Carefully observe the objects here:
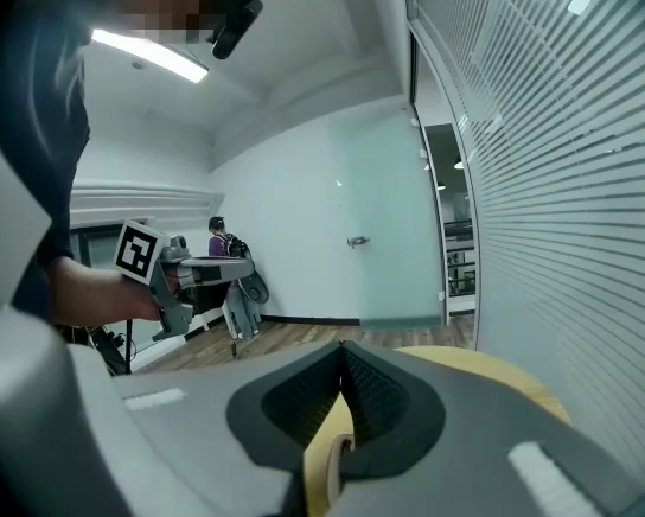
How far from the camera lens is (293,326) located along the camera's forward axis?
228.5cm

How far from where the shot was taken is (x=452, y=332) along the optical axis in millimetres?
1366

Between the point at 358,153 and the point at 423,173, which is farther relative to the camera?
the point at 358,153

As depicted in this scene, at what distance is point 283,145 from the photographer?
1.953 metres

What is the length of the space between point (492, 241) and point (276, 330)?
2.370 metres

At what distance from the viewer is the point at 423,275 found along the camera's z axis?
1553mm

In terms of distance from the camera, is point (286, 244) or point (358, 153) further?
point (286, 244)

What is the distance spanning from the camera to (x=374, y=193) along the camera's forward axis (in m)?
1.616

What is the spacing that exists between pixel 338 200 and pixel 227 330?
2.374 metres

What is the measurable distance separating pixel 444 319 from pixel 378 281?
2.591 ft

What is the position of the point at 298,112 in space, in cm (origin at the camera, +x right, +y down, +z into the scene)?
(-34.3, -179.4, 184.0)

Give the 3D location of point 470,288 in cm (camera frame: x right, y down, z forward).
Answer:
(177.2, 38.4, 173.8)

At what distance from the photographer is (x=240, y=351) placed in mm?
1824

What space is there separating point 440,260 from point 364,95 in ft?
6.293

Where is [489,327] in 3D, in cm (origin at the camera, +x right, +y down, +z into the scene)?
(71.4, 31.4, 56.1)

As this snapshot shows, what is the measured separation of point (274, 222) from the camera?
219.2 centimetres

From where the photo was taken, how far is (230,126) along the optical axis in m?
2.348

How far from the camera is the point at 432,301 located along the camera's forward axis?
1.554 metres

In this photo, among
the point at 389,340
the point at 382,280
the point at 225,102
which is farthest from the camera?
the point at 225,102

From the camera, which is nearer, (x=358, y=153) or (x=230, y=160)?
(x=358, y=153)

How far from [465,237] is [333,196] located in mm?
1514

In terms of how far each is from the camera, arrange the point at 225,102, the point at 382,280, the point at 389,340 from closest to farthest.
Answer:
the point at 389,340 < the point at 382,280 < the point at 225,102

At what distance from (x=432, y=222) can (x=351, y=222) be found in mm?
781
